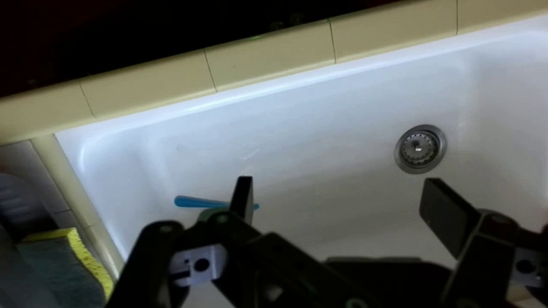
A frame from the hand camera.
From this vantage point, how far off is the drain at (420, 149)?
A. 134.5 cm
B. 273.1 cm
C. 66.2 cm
C
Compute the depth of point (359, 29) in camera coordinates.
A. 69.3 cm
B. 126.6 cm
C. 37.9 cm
C
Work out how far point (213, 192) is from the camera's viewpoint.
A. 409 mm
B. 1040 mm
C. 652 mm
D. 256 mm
C
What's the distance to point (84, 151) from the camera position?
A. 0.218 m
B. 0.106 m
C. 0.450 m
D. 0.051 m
C
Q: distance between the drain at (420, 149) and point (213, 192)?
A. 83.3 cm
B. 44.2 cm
B
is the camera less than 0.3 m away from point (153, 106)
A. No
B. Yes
A
